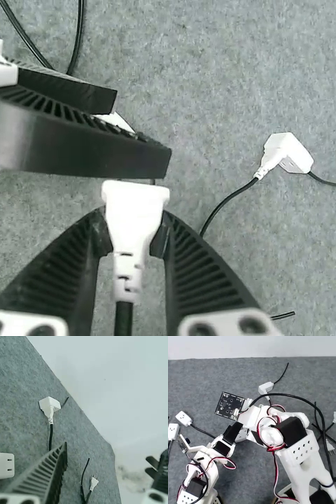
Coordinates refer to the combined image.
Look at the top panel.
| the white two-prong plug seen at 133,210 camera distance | 10.8 cm |
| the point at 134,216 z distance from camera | 10.8 cm |
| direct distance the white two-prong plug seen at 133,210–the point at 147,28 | 24.8 cm |
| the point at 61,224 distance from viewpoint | 28.1 cm |
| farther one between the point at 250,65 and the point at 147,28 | The point at 250,65 |
